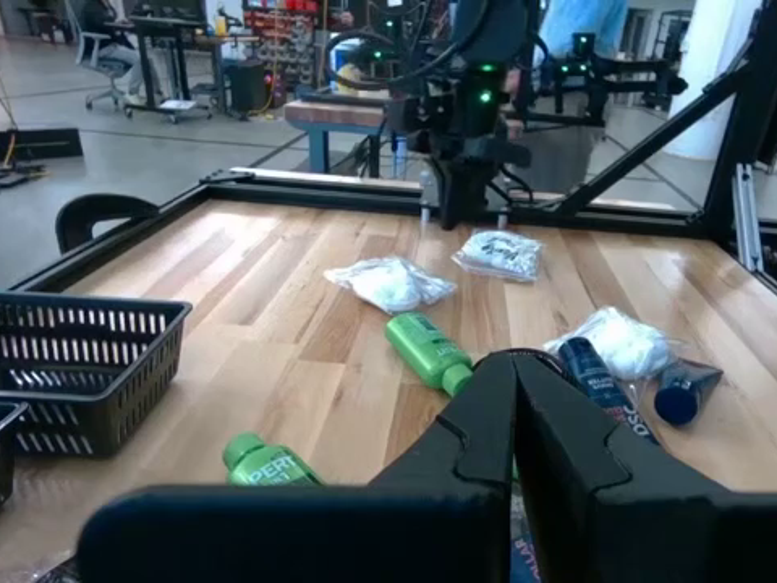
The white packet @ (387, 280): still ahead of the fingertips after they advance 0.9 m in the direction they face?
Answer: No.
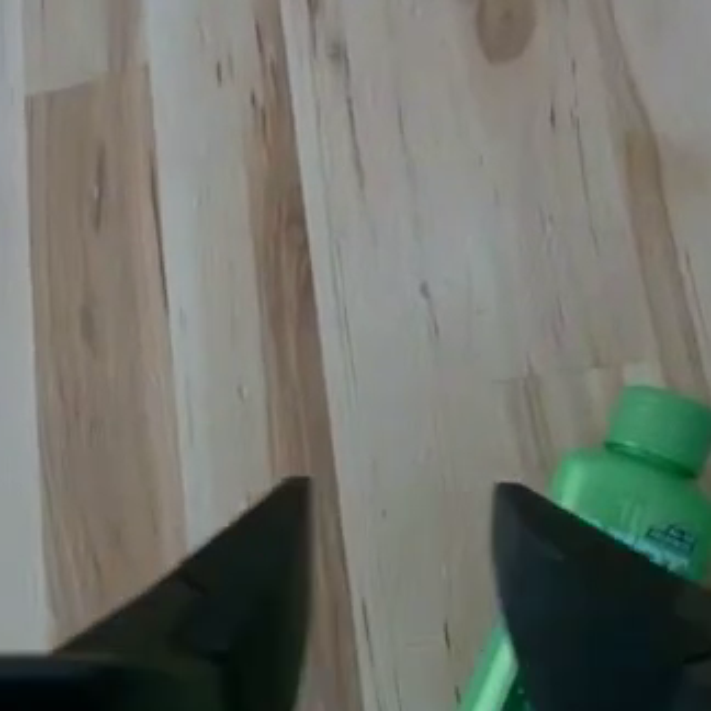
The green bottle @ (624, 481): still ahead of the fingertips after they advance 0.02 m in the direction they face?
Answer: Yes.
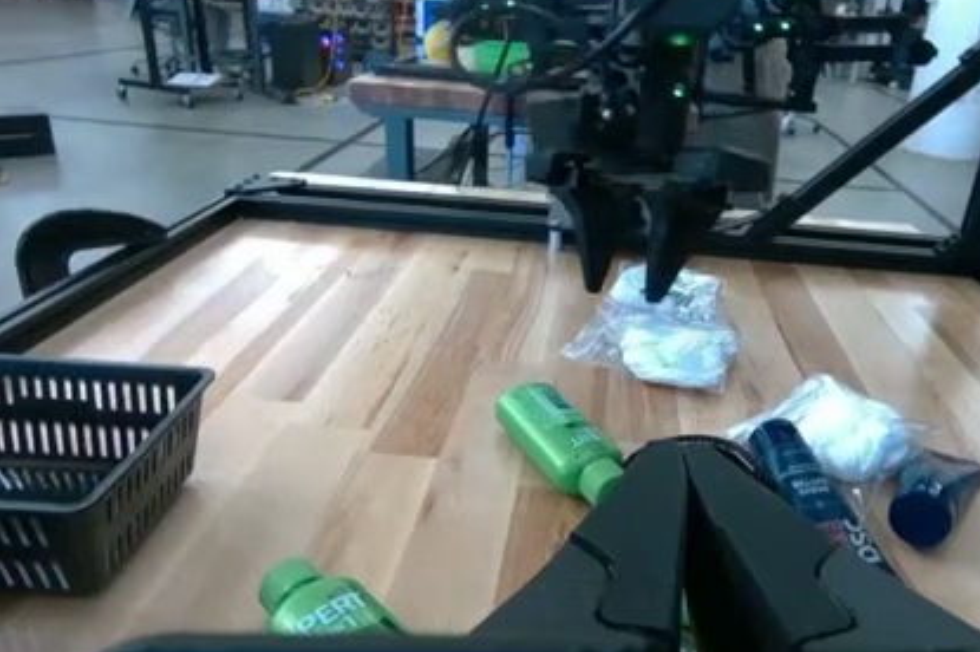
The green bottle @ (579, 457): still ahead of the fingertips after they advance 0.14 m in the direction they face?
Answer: Yes.
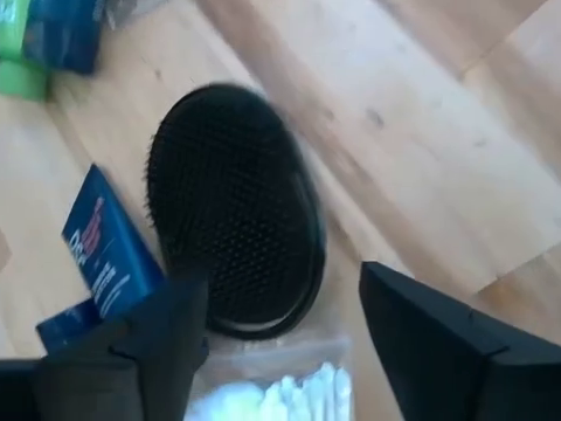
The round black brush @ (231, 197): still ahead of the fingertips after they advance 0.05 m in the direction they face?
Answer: No.
